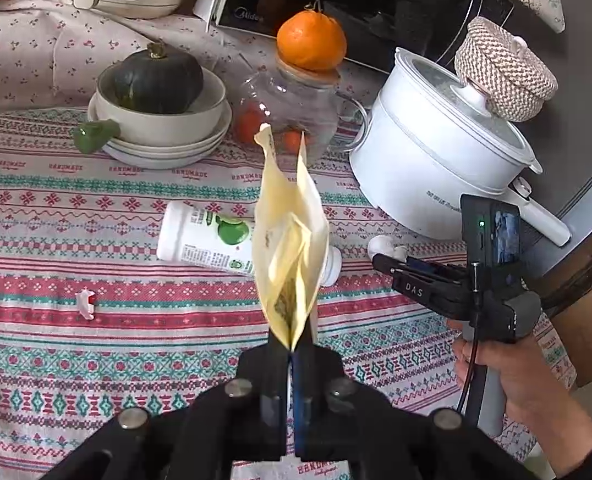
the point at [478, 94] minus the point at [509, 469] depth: 12.2 inches.
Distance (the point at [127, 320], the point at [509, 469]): 10.1 inches.
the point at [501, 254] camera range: 9.5 inches.
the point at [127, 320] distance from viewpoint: 9.2 inches.
